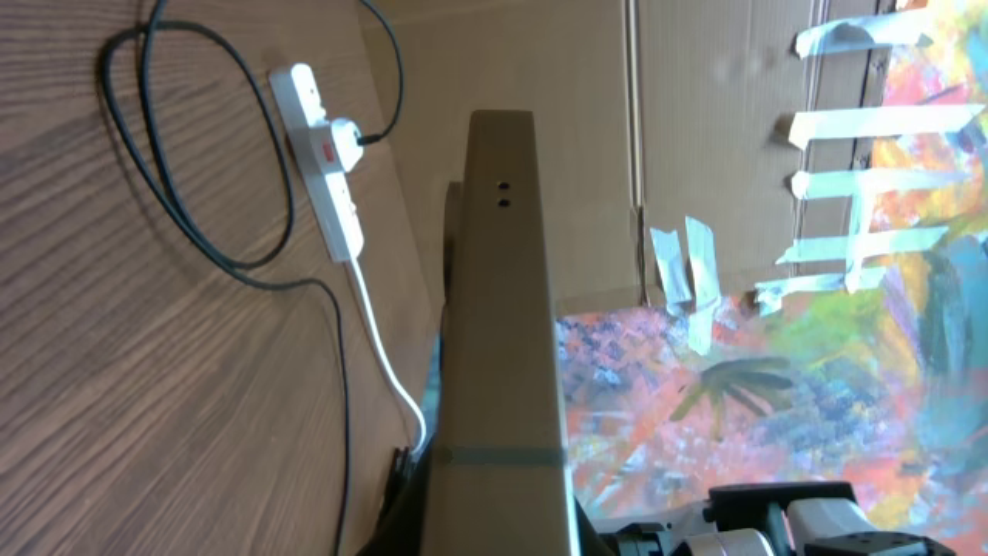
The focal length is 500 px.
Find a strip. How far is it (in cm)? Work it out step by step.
Pixel: (889, 30)
Opposite edges: (796, 40), (926, 26)
Span in pixels = √((926 − 796)² + (40 − 26)²) = 131 px
Real span ≈ 21.7 cm
Depth = focal length × real span ÷ span in pixels = 500 × 21.7 ÷ 131 = 82.8 cm
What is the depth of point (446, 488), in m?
0.064
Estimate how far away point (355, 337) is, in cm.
60.5
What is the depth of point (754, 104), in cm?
90.1
